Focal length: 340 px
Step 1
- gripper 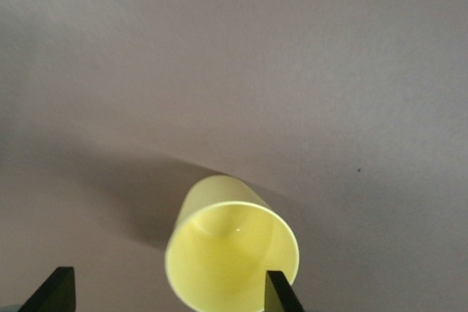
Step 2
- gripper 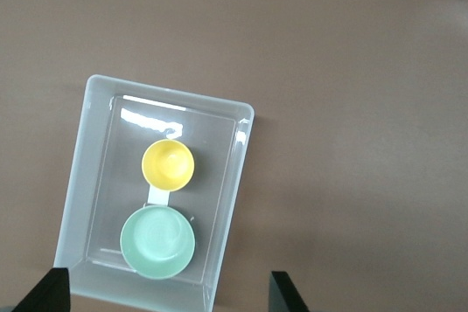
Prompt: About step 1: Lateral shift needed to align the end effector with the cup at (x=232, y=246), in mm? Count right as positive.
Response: 42

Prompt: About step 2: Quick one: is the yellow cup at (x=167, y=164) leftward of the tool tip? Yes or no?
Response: yes

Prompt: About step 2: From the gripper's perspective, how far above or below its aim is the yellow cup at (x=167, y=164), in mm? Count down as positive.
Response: -24

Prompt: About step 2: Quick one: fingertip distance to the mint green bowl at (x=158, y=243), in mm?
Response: 435

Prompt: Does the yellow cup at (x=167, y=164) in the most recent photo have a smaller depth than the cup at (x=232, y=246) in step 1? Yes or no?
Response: no

